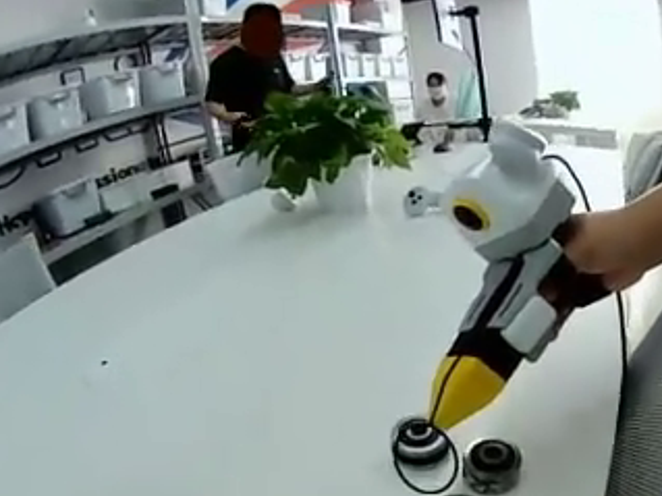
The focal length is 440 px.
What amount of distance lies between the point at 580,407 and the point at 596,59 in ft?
18.800

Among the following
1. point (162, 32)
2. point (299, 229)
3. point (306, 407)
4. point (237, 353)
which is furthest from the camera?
point (162, 32)

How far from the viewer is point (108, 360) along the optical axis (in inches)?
21.21

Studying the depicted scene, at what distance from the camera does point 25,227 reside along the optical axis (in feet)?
7.073

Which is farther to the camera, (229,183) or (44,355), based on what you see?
(229,183)

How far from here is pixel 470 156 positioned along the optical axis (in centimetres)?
156.3

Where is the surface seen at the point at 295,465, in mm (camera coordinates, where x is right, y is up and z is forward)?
(-30, -163, 304)

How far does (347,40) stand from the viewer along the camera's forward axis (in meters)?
4.340

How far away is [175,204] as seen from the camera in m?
2.935

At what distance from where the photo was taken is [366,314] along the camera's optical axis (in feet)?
1.706

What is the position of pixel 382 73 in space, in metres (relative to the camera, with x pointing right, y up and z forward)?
(0.486, 1.887, 4.422)

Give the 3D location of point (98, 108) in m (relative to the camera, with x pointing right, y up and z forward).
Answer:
(-1.228, 0.797, 2.023)

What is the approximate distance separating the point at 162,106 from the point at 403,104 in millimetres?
3133

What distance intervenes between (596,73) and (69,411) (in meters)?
5.897

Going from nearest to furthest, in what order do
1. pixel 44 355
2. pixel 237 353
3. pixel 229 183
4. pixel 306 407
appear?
pixel 306 407
pixel 237 353
pixel 44 355
pixel 229 183

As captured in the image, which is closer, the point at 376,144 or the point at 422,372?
the point at 422,372

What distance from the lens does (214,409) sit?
392 millimetres

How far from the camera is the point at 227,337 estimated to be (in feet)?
1.737

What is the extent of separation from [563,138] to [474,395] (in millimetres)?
4023

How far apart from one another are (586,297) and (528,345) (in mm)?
80

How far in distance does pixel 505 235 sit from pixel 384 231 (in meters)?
0.560

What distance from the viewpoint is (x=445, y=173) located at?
130.4 centimetres

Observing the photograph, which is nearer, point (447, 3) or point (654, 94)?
point (447, 3)
